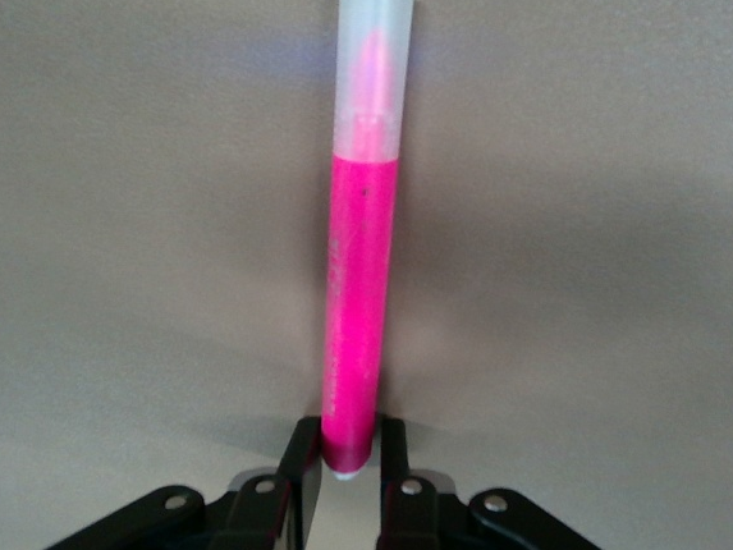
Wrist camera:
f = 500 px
**For this image, determine the depth of the barrel at (x=361, y=284). A rough figure will do. Spell it out.**
Twelve centimetres

**Is the spot at (x=215, y=397) farther from the camera than the spot at (x=255, y=44), or is it the other way around?**
The spot at (x=215, y=397)

**Which of the spot at (x=481, y=365) and the spot at (x=482, y=92) is the camera farther from?**
The spot at (x=481, y=365)

**What is the distance between the camera and the spot at (x=354, y=168)? A rough figure will do. Spell it out.**
Eleven centimetres

**Say how far the spot at (x=566, y=287) is from the barrel at (x=361, y=284). A rough figure will do. Spell it out.**
Six centimetres

